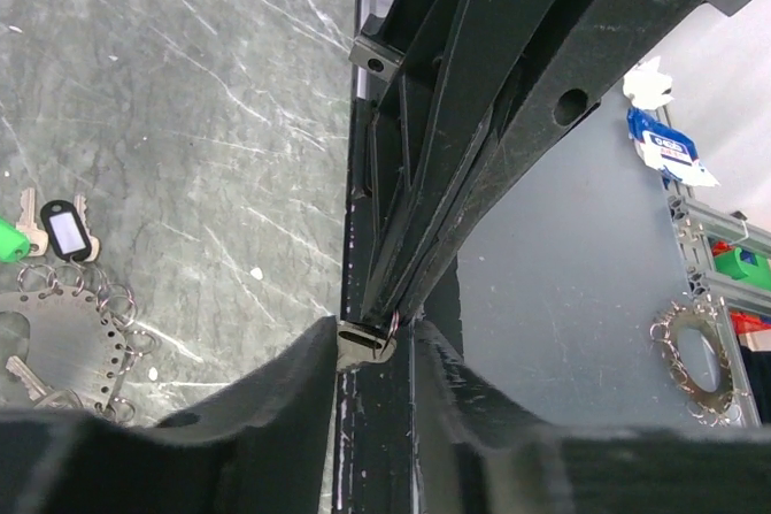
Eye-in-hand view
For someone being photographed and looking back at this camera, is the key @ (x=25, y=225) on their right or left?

right

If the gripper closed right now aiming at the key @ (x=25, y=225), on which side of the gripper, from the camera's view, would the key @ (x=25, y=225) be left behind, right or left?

left

